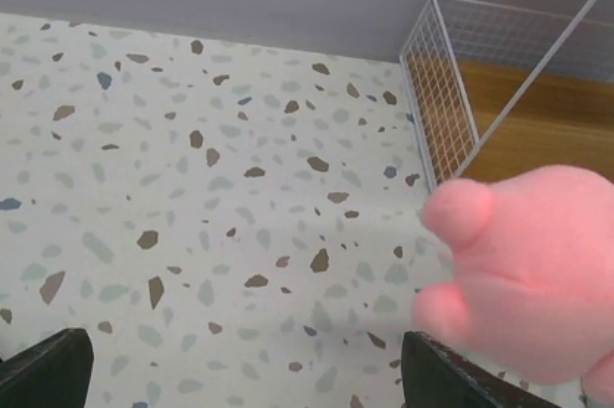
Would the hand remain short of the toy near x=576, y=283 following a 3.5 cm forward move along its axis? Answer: yes
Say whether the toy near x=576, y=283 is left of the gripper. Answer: no
